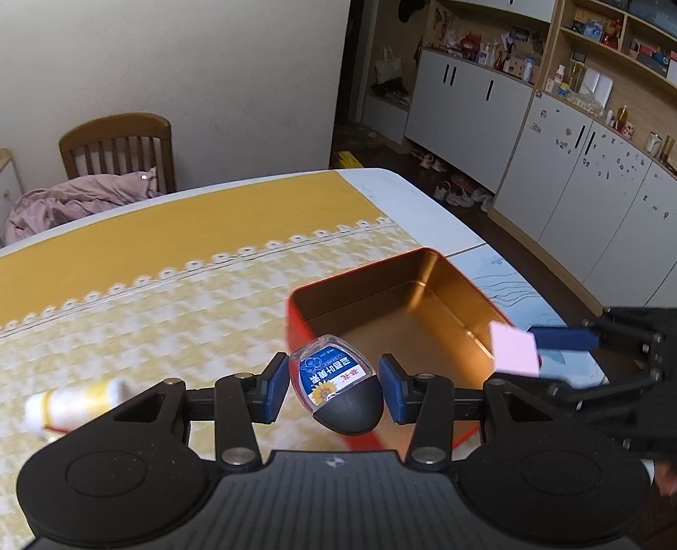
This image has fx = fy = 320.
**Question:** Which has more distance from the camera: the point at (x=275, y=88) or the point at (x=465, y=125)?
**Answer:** point at (x=465, y=125)

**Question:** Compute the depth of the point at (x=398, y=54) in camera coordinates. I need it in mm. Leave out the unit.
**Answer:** 2500

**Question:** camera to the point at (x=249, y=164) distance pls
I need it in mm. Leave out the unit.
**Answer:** 1225

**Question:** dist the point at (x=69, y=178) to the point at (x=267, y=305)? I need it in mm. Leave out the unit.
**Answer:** 1040

